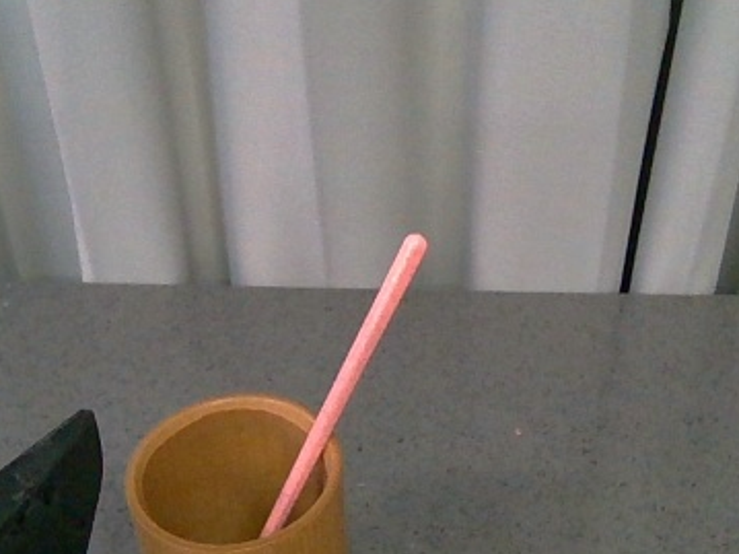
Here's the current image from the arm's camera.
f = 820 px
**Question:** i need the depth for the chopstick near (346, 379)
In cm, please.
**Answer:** 30.8 centimetres

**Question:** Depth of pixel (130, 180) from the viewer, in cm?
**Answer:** 62.0 centimetres

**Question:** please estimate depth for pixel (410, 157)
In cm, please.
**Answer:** 62.0 centimetres

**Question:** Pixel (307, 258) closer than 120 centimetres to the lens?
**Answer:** Yes

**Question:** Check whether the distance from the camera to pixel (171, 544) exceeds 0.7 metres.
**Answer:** No

